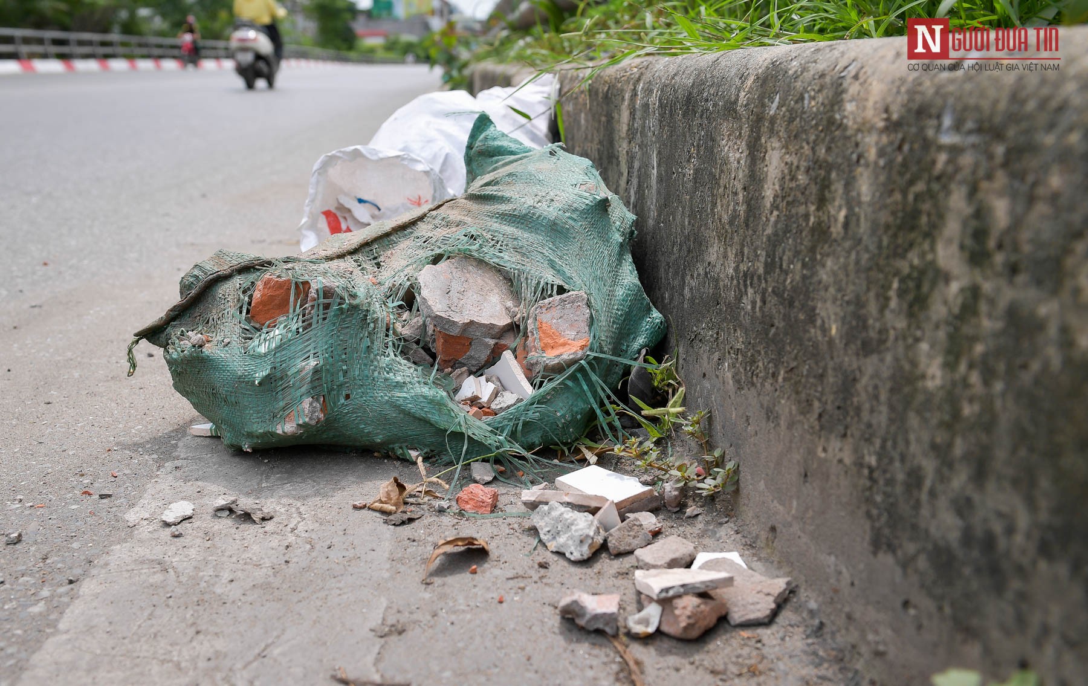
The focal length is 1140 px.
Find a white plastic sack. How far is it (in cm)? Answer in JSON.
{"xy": [417, 158], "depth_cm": 176.1}
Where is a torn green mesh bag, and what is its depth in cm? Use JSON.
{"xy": [373, 310], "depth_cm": 126.7}
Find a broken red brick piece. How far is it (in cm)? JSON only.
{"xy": [558, 333], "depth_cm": 128.2}
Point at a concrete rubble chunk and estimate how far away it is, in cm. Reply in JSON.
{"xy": [466, 310], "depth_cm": 130.6}
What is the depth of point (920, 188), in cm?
84.5
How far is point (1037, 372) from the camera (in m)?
0.765
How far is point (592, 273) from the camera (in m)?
1.333
